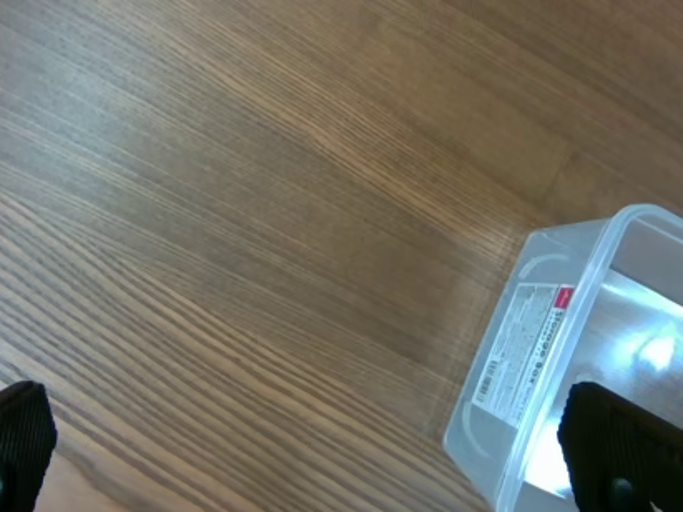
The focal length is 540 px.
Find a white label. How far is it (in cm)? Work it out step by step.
Position in the image: (534, 315)
Edge pixels: (493, 415), (545, 285)
Size in the image = √((545 - 493)² + (415 - 285)²) = 140 px
Physical size ≈ 7.9 cm
Distance from the camera = focal length × physical size / size in the image = 540 × 7.9 / 140 = 30.5 cm
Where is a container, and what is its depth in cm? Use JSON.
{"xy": [645, 310], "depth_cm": 37.8}
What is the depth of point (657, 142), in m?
0.39
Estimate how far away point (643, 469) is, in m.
0.07
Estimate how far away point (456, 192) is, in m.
0.36
